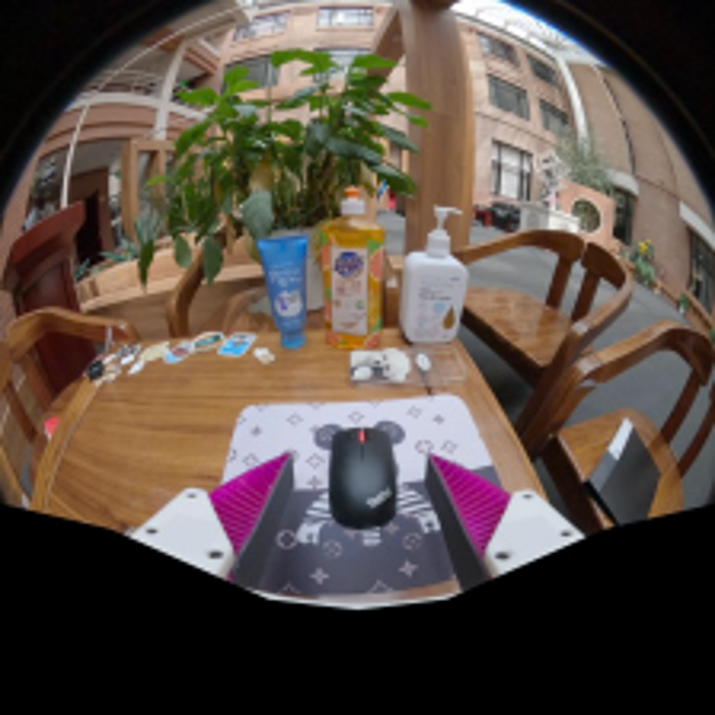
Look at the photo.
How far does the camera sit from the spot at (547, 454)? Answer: The spot at (547, 454) sits about 47.6 centimetres away.
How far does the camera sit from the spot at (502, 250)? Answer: The spot at (502, 250) sits about 104.9 centimetres away.
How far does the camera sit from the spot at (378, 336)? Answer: The spot at (378, 336) sits about 40.5 centimetres away.
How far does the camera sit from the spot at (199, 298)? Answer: The spot at (199, 298) sits about 132.8 centimetres away.
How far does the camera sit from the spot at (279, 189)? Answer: The spot at (279, 189) sits about 65.8 centimetres away.
